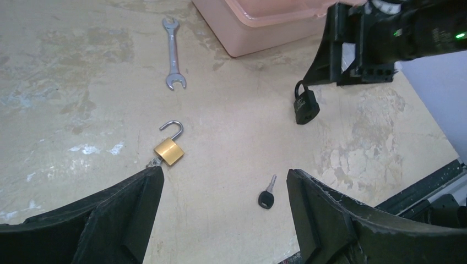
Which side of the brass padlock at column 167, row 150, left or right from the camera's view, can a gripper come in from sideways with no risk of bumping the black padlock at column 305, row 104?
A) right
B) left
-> B) left
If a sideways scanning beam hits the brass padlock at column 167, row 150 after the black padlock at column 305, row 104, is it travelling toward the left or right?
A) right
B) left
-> B) left
